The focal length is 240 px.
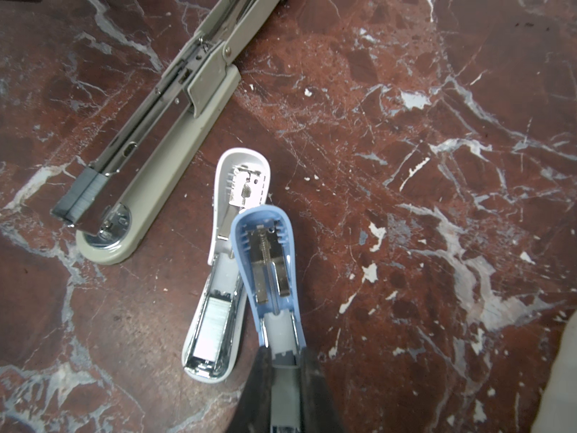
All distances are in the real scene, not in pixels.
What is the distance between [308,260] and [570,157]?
191mm

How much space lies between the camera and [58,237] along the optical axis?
148 millimetres

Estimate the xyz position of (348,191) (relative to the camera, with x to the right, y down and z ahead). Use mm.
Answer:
(39, -15, 160)

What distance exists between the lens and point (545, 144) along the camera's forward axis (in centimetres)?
17.3

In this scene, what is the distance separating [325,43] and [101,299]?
229mm

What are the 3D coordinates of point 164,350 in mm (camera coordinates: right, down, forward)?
(-68, 69, 132)

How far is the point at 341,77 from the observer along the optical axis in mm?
187

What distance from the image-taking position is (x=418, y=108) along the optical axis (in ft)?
0.589

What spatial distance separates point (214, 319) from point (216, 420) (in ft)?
0.159

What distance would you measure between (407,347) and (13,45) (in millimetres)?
352

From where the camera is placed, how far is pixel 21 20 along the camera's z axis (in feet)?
0.655

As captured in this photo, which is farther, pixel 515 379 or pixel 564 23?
pixel 564 23

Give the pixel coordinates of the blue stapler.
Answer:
(263, 254)

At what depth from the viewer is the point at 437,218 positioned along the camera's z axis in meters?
0.156

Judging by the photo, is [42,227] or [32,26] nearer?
[42,227]

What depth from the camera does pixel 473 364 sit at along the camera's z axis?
0.133 m

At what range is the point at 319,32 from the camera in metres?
0.199
